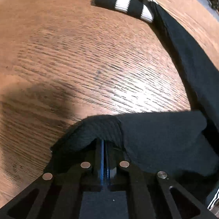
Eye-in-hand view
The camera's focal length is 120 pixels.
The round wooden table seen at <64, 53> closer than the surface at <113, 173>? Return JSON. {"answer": false}
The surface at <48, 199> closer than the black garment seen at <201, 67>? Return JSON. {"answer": true}
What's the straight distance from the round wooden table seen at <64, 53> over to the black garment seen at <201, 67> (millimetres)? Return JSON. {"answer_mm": 199}
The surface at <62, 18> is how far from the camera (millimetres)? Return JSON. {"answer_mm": 135}
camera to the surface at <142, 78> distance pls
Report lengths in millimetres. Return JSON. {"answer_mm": 138}
